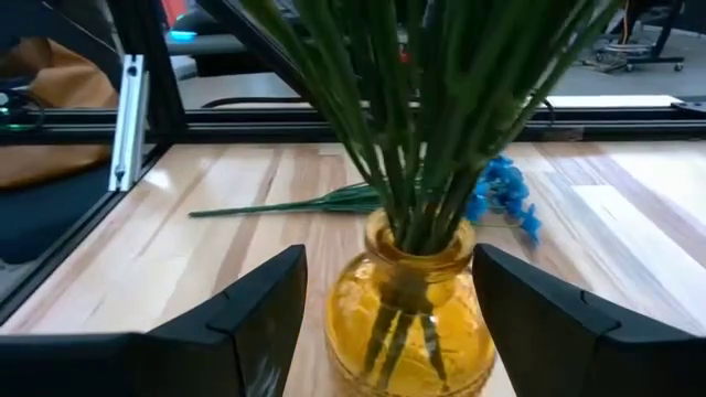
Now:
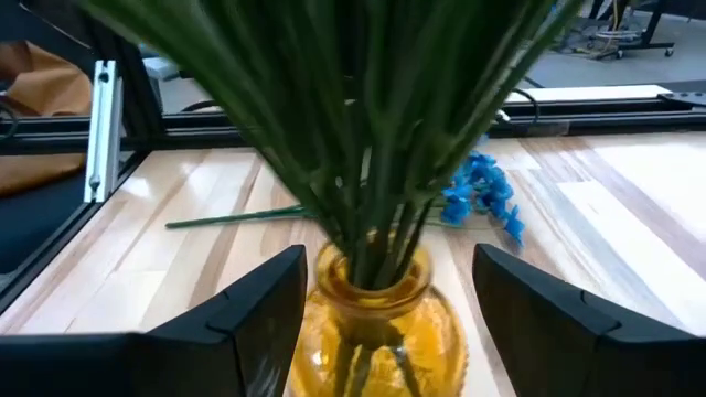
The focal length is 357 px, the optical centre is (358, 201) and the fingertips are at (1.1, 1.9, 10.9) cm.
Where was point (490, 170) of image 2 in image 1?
[507, 170]
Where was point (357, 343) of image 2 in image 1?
[398, 308]
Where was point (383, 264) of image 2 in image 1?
[431, 231]
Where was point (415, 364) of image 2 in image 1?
[441, 344]
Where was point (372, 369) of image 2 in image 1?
[408, 339]
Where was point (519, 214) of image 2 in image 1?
[535, 212]
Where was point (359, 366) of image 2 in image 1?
[396, 333]
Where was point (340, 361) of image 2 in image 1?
[378, 328]
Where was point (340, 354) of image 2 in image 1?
[378, 321]
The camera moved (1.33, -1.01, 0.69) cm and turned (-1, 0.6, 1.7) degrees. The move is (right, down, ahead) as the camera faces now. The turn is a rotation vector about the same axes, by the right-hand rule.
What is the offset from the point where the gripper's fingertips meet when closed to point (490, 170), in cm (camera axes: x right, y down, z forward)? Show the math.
Same point in image 1: (507, 170)
Lens distortion: small
Without the rotation = (507, 170) rotated by (1, -0.6, -1.7) degrees = (502, 160)
Disparity in x = 502 - 490 = 12 px
Pixels from centre = 502 - 358 = 144 px
Depth = (focal length * move right - pixels from centre * move ahead) / disparity = (357 * 1.33 - 144 * 0.69) / 12 = (474.81 - 99.36) / 12 = 375.45 / 12 = 31.3 cm
Right of the camera = (x - centre x) * depth / focal length = (490 - 358) * 31.3 / 357 = 11.6 cm
Down from the camera = (y - centre y) * depth / focal length = (170 - 201) * 31.3 / 357 = -2.7 cm
From the fingertips = (right, down, depth) - fingertips = (11.6, -2.7, 31.3) - (1.1, 1.9, 10.9) = (10.5, -4.6, 20.4) cm
If I closed now, would that point be between the fingertips? no
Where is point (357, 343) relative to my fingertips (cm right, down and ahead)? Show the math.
Same point in image 1: (398, 308)
Lens distortion: small
Without the rotation = (398, 308) rotated by (1, -0.6, -1.7) degrees = (397, 300)
Disparity in y = 300 - 343 = -43 px
Pixels from centre = 300 - 201 = 99 px
Depth = (focal length * move down - pixels from centre * move ahead) / disparity = (357 * (-1.01) - 99 * 0.69) / (-43) = (-360.57 - 68.31) / (-43) = -428.88 / (-43) = 10.0 cm
Right of the camera = (x - centre x) * depth / focal length = (357 - 358) * 10.0 / 357 = 0.0 cm
Down from the camera = (y - centre y) * depth / focal length = (343 - 201) * 10.0 / 357 = 4.0 cm
From the fingertips = (right, down, depth) - fingertips = (0.0, 4.0, 10.0) - (1.1, 1.9, 10.9) = (-1.1, 2.1, -0.9) cm
If I closed now, would that point be between the fingertips? maybe
